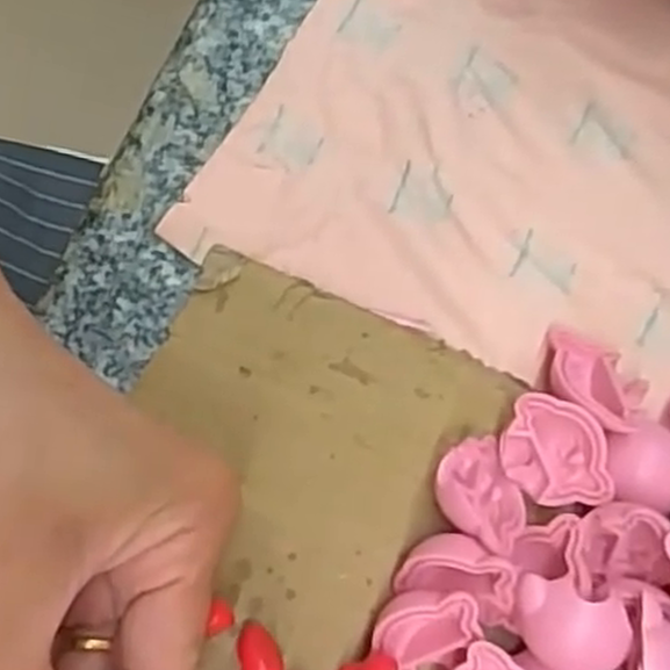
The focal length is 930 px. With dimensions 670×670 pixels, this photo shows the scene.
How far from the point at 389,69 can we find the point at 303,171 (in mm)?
47

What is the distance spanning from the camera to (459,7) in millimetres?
317

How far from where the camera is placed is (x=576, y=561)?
26.5 cm

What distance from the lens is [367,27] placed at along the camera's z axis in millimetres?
311

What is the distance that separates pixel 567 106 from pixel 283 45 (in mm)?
98

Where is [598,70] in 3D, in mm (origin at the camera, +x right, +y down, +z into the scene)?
(89, -91, 324)

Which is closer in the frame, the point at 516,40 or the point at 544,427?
the point at 544,427

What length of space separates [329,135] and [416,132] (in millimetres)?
29

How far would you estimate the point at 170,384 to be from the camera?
0.281 m

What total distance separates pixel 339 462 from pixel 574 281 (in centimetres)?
9.6

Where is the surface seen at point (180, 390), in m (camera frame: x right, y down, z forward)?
(-0.047, 0.017, 0.280)

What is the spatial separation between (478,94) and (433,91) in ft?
0.052

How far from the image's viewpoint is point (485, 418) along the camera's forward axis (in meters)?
0.289

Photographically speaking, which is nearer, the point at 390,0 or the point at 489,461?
the point at 489,461

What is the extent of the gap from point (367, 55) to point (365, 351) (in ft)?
0.332

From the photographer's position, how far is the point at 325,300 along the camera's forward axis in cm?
28.9

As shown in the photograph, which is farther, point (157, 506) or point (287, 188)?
point (287, 188)

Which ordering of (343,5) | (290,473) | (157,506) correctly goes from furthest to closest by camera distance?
(343,5), (290,473), (157,506)

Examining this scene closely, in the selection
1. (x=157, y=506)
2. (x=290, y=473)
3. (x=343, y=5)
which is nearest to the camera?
(x=157, y=506)

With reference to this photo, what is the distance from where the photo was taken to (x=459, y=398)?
0.951 feet

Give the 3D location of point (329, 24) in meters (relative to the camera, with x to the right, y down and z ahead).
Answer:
(-0.002, -0.105, 0.309)

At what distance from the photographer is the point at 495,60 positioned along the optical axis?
1.046ft

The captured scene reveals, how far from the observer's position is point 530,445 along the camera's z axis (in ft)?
0.907
